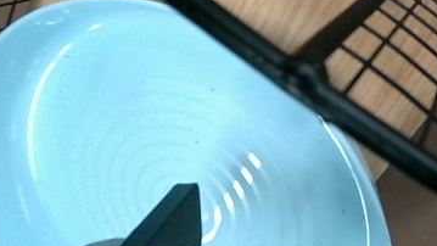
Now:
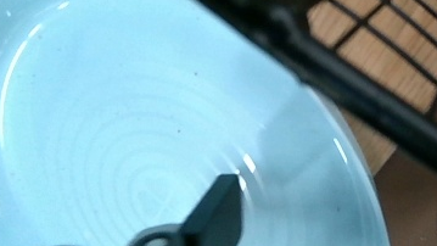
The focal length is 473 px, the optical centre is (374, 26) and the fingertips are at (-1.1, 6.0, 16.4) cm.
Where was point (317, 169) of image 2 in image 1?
[323, 175]
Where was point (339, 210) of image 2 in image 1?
[345, 212]
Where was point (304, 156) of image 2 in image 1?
[312, 163]
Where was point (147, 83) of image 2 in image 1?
[167, 100]
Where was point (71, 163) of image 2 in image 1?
[95, 172]
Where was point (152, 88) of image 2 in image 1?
[172, 104]
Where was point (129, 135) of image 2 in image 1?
[150, 147]
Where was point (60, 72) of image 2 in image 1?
[85, 89]
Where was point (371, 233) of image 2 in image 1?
[374, 234]
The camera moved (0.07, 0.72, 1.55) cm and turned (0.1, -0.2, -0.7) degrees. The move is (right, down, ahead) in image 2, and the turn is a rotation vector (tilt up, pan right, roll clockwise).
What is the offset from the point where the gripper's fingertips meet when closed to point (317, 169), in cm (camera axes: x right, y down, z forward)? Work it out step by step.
Match in image 1: (323, 175)
Lens distortion: small
Corrected for the turn = (323, 175) rotated by (-0.1, 0.2, 0.7) degrees = (323, 175)
Shift in x = 323 - 317 = 6 px, too small to triangulate
Depth ≈ 15.3 cm
Right of the camera = (x - centre x) * depth / focal length = (317 - 374) * 15.3 / 473 = -1.8 cm
Down from the camera = (y - centre y) * depth / focal length = (169 - 26) * 15.3 / 473 = 4.6 cm
Offset = (right, down, depth) - fingertips = (-1.8, 4.6, 15.3) - (-1.1, 6.0, 16.4) = (-0.7, -1.4, -1.1) cm
Between the fingers? maybe
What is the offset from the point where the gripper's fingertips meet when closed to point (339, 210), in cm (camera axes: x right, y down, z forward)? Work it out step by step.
Match in image 1: (345, 212)
Lens distortion: small
Corrected for the turn = (345, 212) rotated by (-0.1, 0.2, 0.7) degrees = (344, 213)
Shift in x = 344 - 339 = 5 px, too small to triangulate
Depth ≈ 15.3 cm
Right of the camera = (x - centre x) * depth / focal length = (339 - 374) * 15.3 / 473 = -1.1 cm
Down from the camera = (y - centre y) * depth / focal length = (210 - 26) * 15.3 / 473 = 6.0 cm
Offset = (right, down, depth) - fingertips = (-1.1, 6.0, 15.3) - (-1.1, 6.0, 16.4) = (0.0, 0.0, -1.1) cm
Between the fingers? yes
